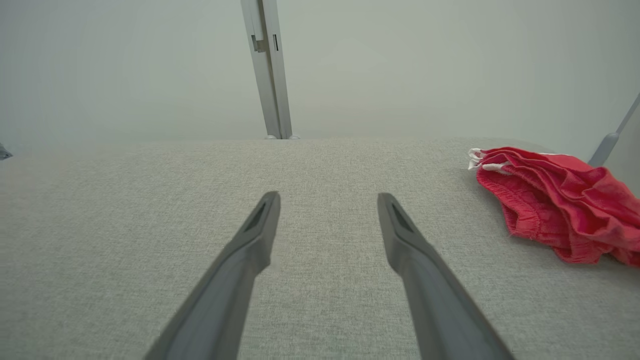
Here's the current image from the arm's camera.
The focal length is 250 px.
Input: From the viewpoint of this shot, is point column 207, row 60 under 30 cm away?
A: No
B: Yes
Output: A
Input: Range to point column 428, row 38?
A: 26.1 cm
B: 11.9 cm
C: 57.1 cm
D: 5.4 cm
Output: C
Input: Calculate the distance from point column 563, row 227 to point column 428, row 38.
A: 52.9 cm
B: 93.1 cm
Output: A
